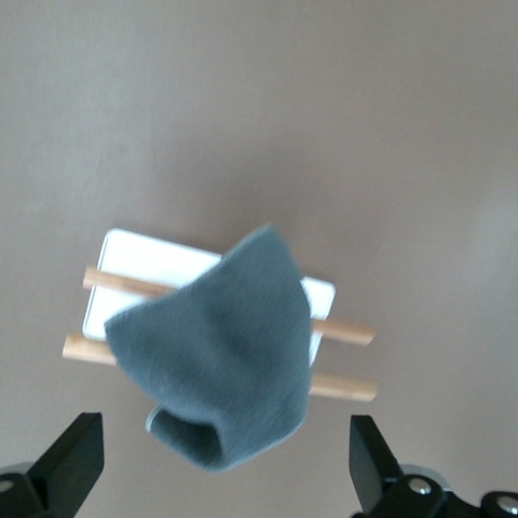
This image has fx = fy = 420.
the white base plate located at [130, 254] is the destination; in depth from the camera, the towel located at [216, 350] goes farther
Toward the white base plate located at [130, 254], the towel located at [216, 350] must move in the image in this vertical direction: up.
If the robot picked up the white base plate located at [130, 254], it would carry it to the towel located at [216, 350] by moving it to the right in the frame.
